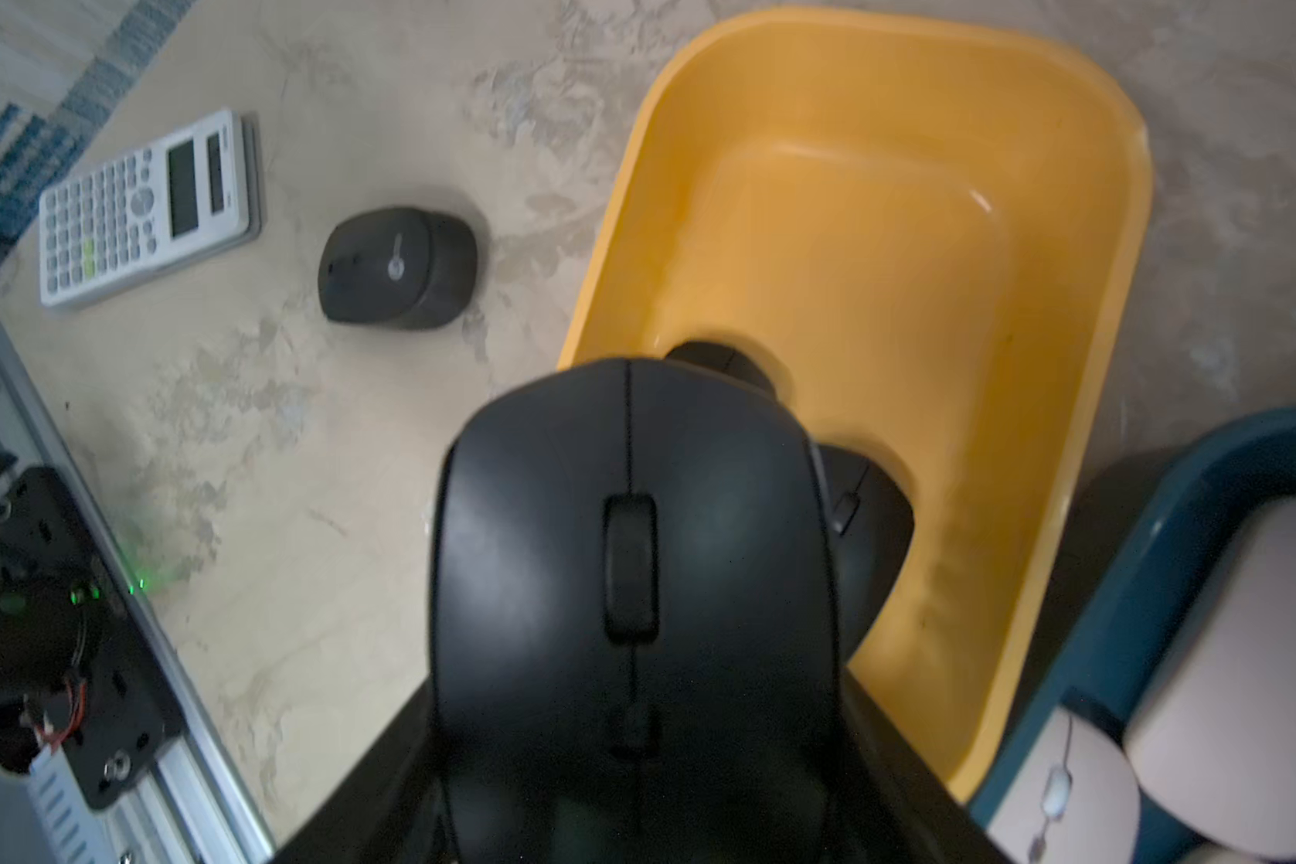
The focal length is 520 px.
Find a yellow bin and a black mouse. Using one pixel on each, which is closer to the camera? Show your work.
Yellow bin: at (876, 212), depth ≈ 23.3 cm
Black mouse: at (397, 273), depth ≈ 26.1 cm
Depths: 23.3 < 26.1
Closer: yellow bin
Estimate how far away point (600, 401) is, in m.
0.073
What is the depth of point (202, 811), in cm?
29.1
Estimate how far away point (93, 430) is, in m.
0.340
